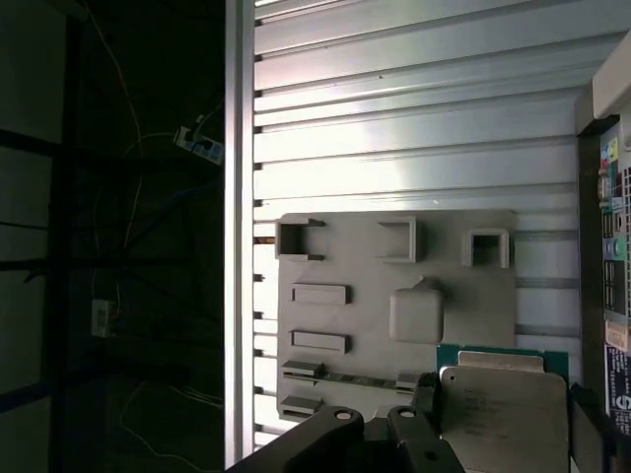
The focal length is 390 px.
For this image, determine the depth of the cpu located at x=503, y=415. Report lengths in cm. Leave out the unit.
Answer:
14
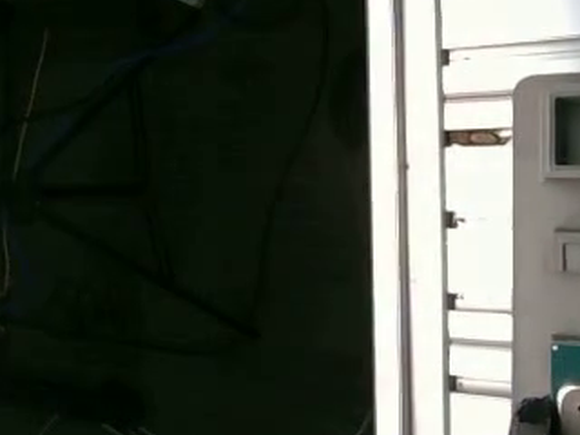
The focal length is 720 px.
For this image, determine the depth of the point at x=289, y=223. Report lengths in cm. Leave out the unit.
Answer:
118
